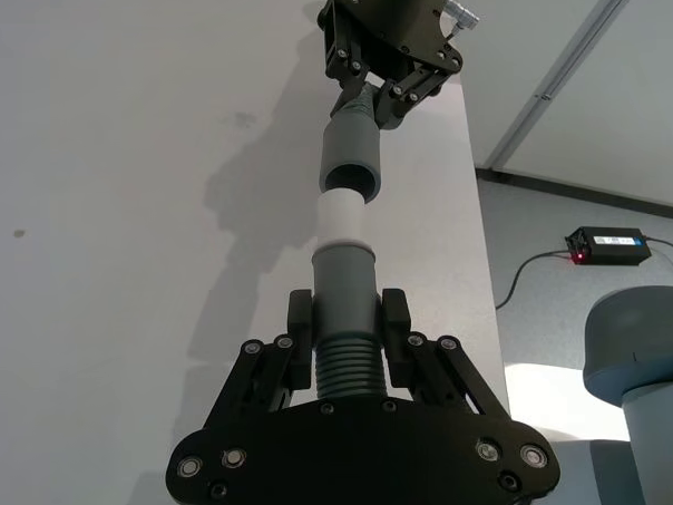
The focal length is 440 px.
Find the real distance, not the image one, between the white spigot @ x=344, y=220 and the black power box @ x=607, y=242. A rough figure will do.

190 centimetres

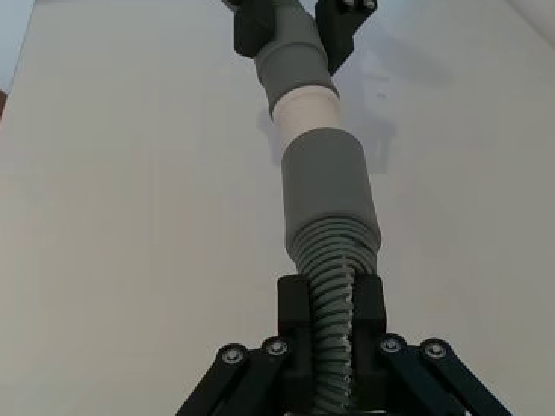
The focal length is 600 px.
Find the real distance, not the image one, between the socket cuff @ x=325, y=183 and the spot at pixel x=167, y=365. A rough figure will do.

15 centimetres

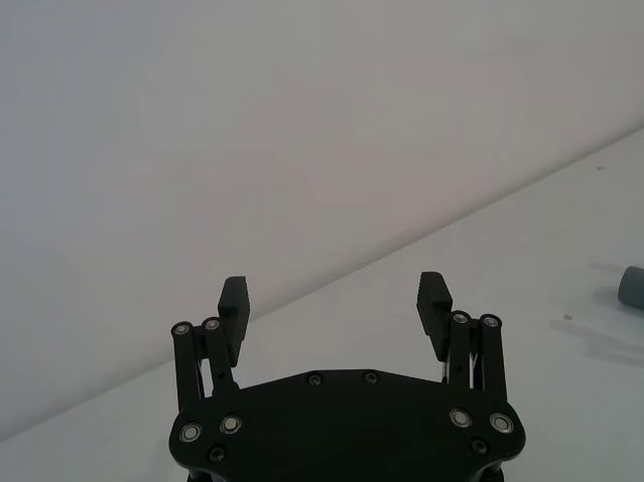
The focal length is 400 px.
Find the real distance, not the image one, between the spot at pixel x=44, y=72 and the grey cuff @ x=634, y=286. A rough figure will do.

43 centimetres

